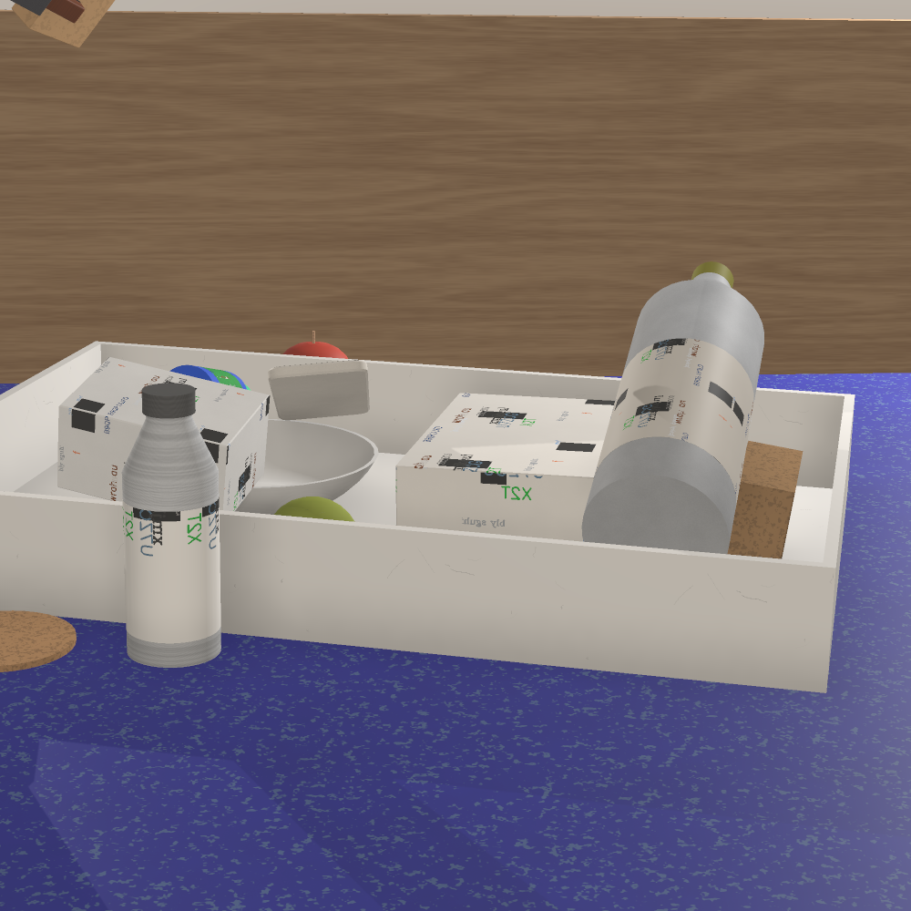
Question: For this image, determine the depth of the box at pixel (764,500). Give it in centimeters.
Answer: 126.2

Question: how far away is the surface at (257,646) from the camera in this shot
Give it in centimeters.
Answer: 118.2

Question: Would you say the surface at (665,806) or the surface at (572,659) is farther from the camera?
Answer: surface at (572,659)

Question: Depth of the bottle at pixel (680,420) from the viewer? Give it in centimeters.
Answer: 120.8

Question: How far from the camera would you say the phone at pixel (320,389) is? Give it in centimeters.
Answer: 142.2

Question: At what distance from the camera does the surface at (38,413) appear? Give it in centimeters.
Answer: 148.8

Question: Which one's nearer, the surface at (856,194) or the surface at (112,751)?
Answer: surface at (112,751)

